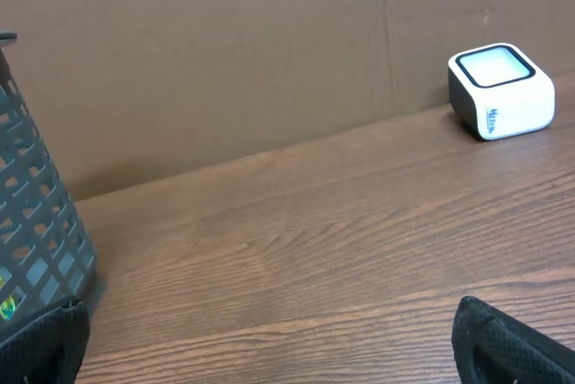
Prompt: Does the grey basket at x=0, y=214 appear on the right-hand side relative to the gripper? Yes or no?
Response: no

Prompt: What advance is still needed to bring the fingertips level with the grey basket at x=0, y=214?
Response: 6.5 in

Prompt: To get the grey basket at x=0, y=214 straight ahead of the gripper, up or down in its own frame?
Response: down

